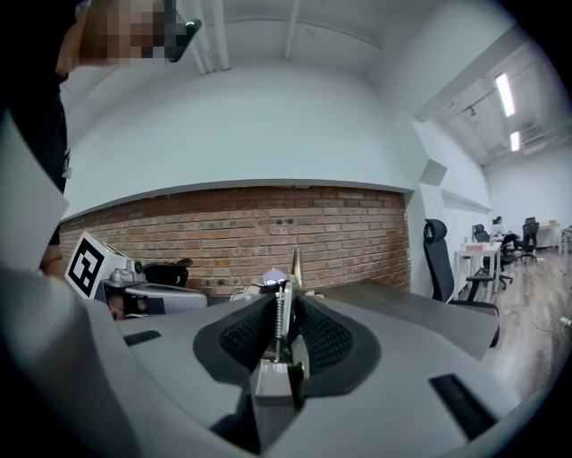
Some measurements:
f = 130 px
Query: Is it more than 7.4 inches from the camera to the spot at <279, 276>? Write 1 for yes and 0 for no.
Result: 1
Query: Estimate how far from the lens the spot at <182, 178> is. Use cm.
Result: 65 centimetres
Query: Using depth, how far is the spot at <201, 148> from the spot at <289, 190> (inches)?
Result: 25 inches
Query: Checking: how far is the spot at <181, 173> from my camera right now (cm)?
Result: 66 centimetres
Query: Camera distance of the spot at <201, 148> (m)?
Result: 0.69 metres
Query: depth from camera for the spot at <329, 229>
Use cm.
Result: 88 centimetres
